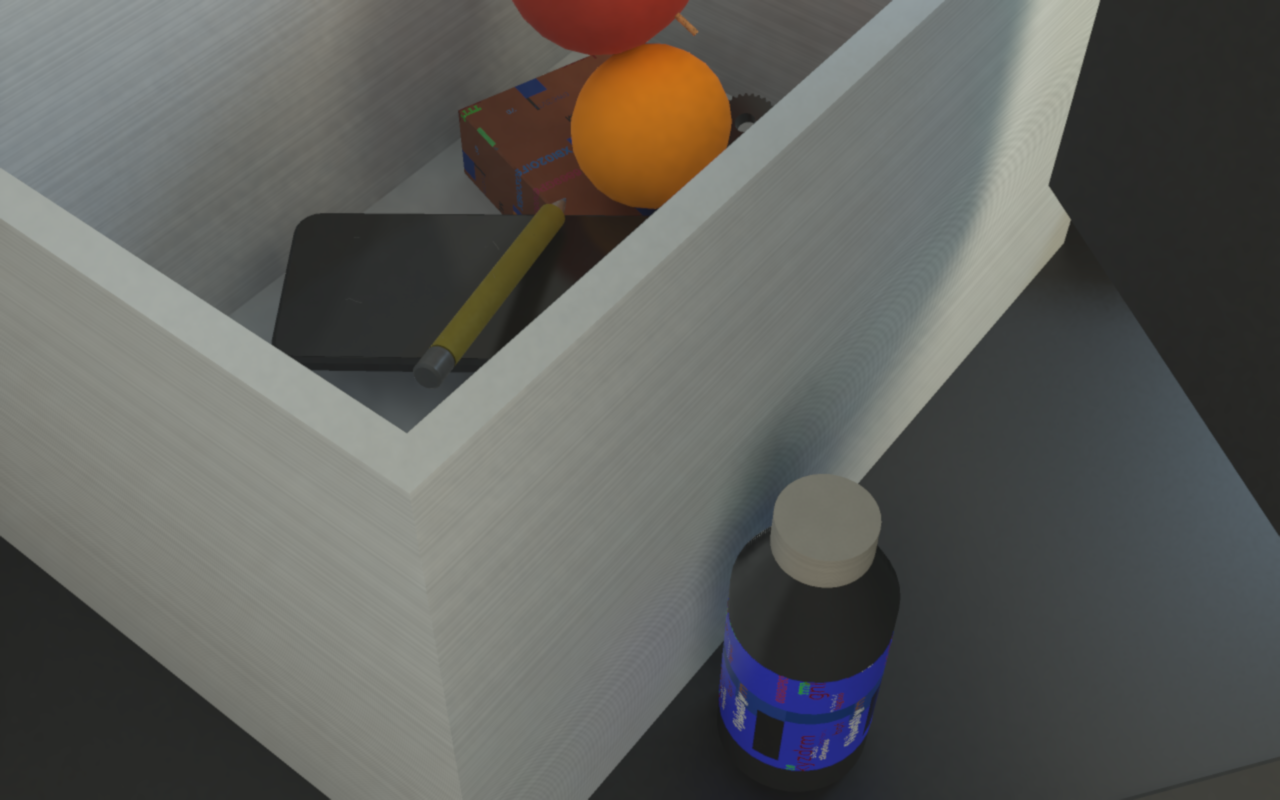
Let me know the depth of the pen at x=489, y=296.
a. 101.1 cm
b. 30.8 cm
c. 55.8 cm
d. 17.0 cm
c.
what depth is the bottle at x=807, y=637 at
a. 44.3 cm
b. 22.4 cm
a.
From where this photo was taken, how far away is the surface at x=109, y=529?
a. 47.1 cm
b. 23.4 cm
a.
From the camera, how far is the surface at x=424, y=87?
a. 110.0 cm
b. 67.2 cm
b.
